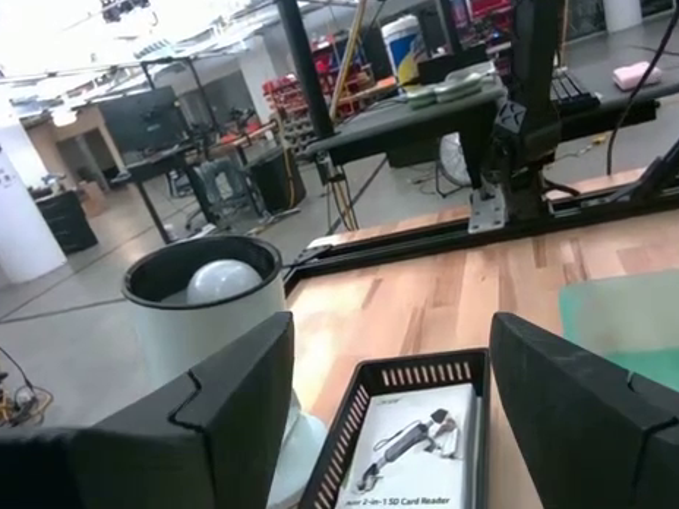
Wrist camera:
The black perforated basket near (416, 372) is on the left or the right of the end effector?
right
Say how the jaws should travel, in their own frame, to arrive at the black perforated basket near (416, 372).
right 4.9 cm / down 19.6 cm / forward 27.2 cm
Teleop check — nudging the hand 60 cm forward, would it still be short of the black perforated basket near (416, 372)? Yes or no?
no
